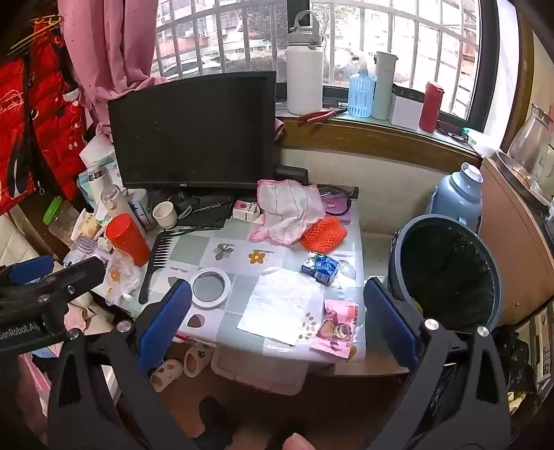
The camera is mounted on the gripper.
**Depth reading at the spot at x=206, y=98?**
About 0.432 meters

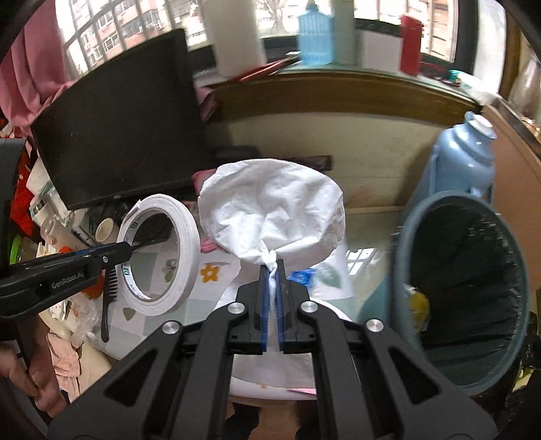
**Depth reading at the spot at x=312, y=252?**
About 0.123 meters

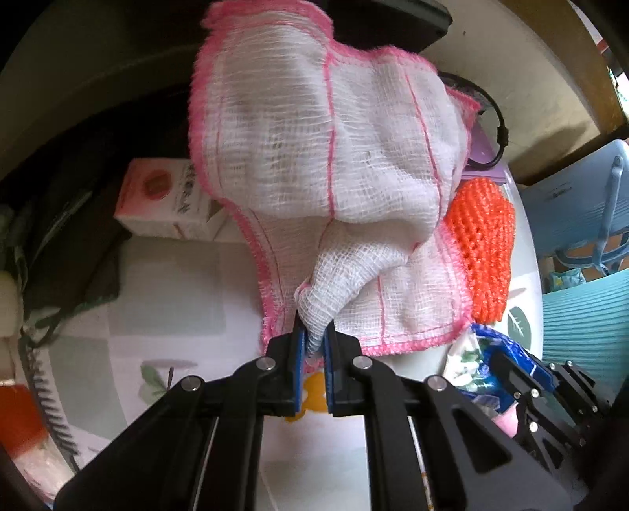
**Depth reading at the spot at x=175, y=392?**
About 0.059 meters

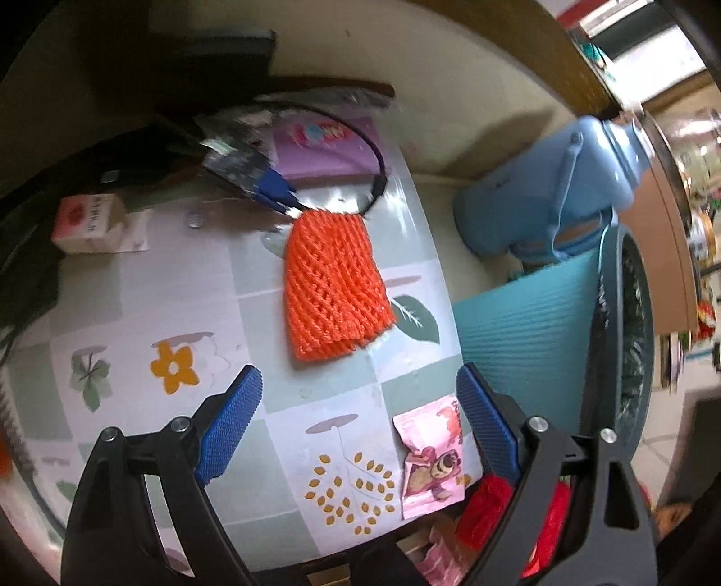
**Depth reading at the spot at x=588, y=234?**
About 0.294 meters

